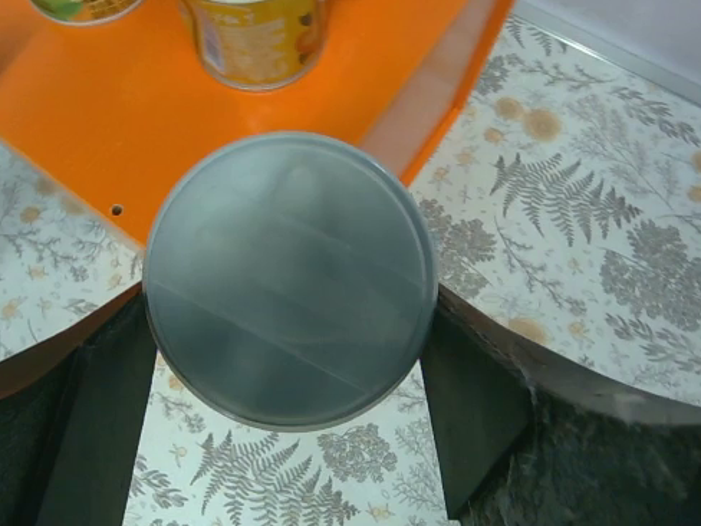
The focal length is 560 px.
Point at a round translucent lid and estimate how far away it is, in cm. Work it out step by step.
Position in the image: (292, 286)
Edges: (290, 132), (290, 428)
Size in pixels = 428 - 132 = 296 px
True size ~ 6.7 cm
Distance from the camera = focal length * true size / size in pixels = 560 * 6.7 / 296 = 12.7 cm
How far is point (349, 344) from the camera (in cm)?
12.0
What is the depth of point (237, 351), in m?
0.123
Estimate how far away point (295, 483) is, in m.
0.526
